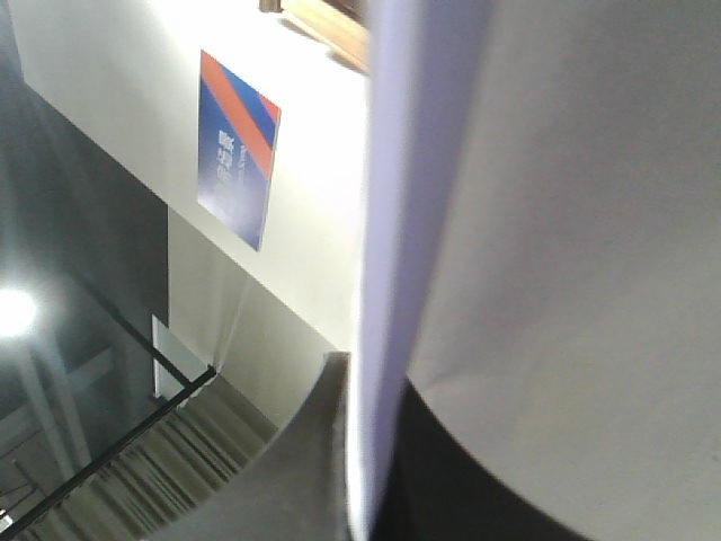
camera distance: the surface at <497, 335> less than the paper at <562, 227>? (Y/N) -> N
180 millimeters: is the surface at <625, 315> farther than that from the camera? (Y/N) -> Y
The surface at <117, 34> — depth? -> 169.1 centimeters
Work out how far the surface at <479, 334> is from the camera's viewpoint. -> 30.8 centimeters
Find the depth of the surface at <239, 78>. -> 145.6 centimeters
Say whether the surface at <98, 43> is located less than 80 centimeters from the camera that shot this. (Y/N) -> N
